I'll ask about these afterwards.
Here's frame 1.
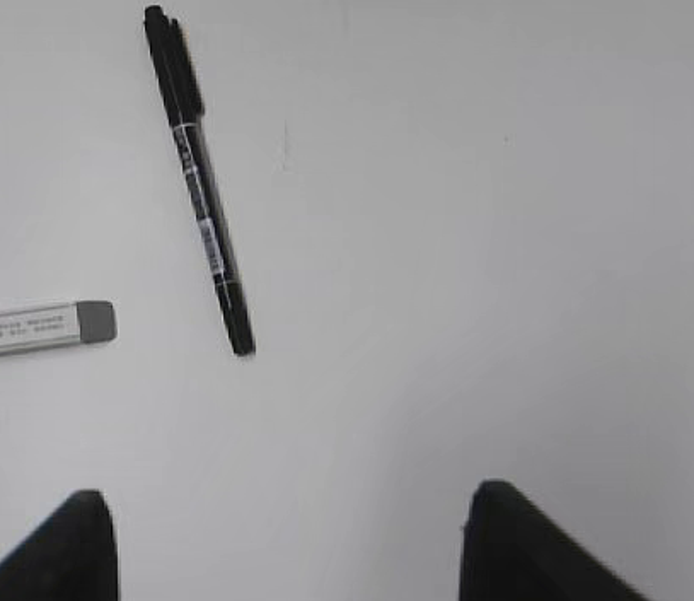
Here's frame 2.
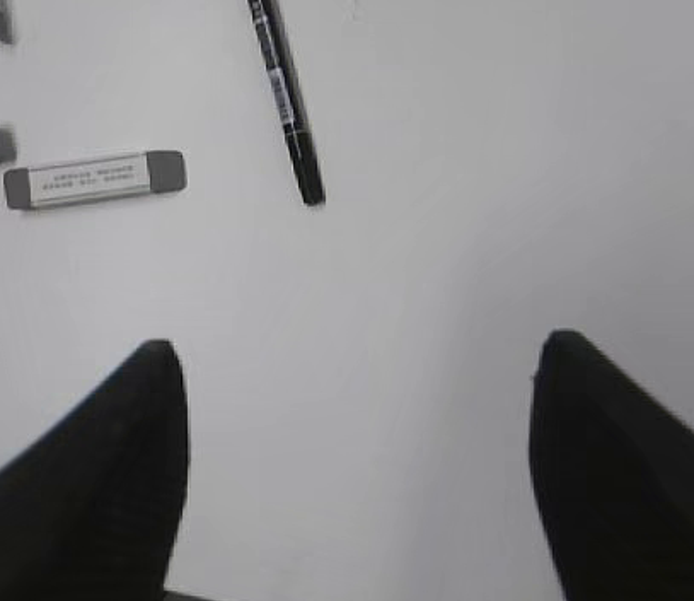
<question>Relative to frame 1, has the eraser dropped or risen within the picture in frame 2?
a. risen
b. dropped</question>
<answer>a.</answer>
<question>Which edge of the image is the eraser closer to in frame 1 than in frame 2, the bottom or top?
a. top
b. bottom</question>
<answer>b.</answer>
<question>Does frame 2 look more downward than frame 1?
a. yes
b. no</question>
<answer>a.</answer>
